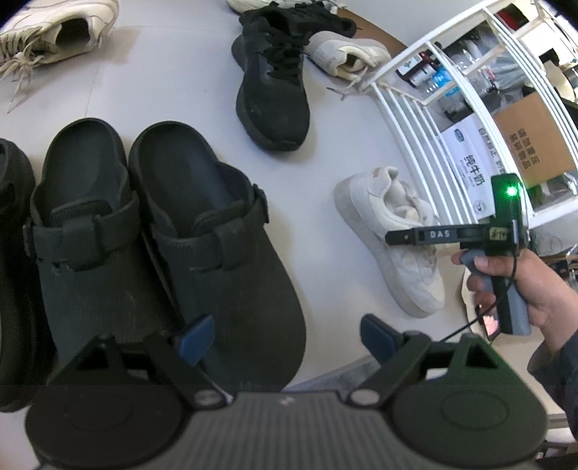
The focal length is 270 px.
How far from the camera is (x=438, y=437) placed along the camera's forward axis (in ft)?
0.134

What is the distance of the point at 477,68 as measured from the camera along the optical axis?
0.435 m

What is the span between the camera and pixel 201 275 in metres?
0.182

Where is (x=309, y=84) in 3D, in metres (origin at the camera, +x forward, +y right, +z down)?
(0.437, 0.041, -0.327)

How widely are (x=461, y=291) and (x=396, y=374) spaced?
56.6cm

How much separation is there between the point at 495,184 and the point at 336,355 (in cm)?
27.4

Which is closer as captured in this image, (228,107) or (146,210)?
(146,210)

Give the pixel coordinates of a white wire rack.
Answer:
(433, 119)

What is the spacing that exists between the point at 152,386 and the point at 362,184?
0.330 m

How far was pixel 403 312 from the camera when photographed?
392mm

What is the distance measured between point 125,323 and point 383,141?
54.4 centimetres

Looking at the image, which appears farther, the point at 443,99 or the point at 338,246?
the point at 443,99

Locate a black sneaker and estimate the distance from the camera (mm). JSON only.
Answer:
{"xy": [274, 93], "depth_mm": 293}

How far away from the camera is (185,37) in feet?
1.080

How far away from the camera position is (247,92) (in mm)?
293

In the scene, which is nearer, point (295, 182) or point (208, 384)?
point (208, 384)

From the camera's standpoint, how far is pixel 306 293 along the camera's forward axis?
0.314 metres

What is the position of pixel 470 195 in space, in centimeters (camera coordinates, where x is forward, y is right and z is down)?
(65.6, 54.9, -17.9)

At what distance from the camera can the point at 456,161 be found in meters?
0.652
